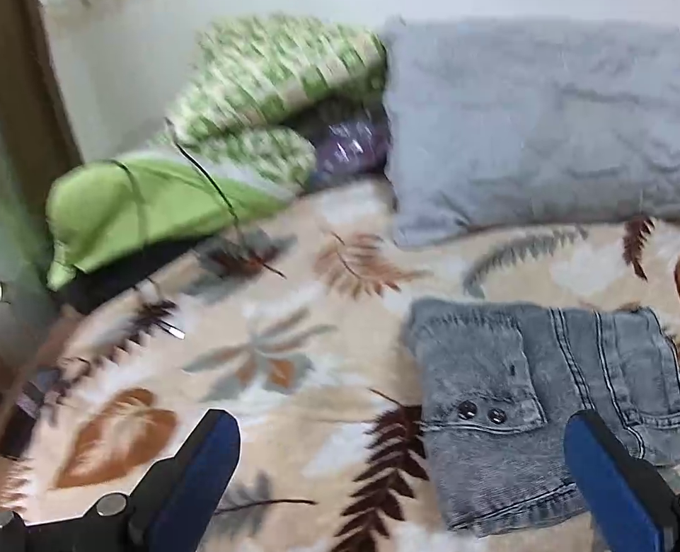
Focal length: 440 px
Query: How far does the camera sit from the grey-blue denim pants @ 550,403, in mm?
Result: 293 mm
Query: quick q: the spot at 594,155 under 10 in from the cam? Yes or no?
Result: No
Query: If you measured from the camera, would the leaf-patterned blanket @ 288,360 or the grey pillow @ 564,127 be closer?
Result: The leaf-patterned blanket
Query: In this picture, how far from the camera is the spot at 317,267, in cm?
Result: 58.5 cm
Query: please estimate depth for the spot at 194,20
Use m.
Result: 0.887 m
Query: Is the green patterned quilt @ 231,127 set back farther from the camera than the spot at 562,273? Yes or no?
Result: Yes
